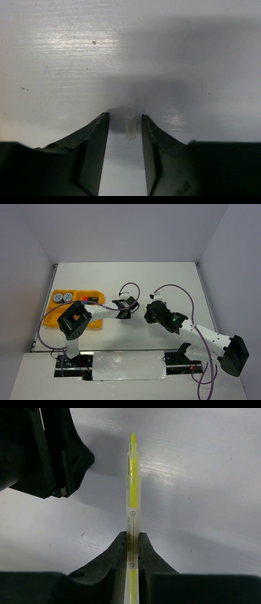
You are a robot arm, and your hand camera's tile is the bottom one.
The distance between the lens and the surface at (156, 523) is 25.1 cm.
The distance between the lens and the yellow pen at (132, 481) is 13.1 cm.
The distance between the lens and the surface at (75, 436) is 21.0 cm.
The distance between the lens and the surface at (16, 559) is 32.3 cm.
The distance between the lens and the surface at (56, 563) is 30.0 cm.
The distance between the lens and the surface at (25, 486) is 19.9 cm.
